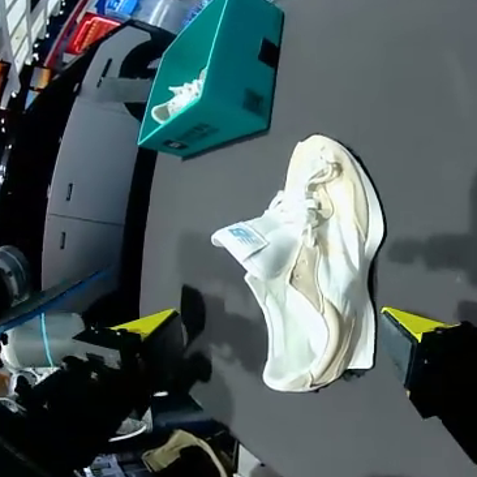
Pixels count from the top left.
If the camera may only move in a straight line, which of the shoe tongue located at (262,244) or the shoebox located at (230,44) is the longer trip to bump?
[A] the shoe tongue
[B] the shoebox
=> B
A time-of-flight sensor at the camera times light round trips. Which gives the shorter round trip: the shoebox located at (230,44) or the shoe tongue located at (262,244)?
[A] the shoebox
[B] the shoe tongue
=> B
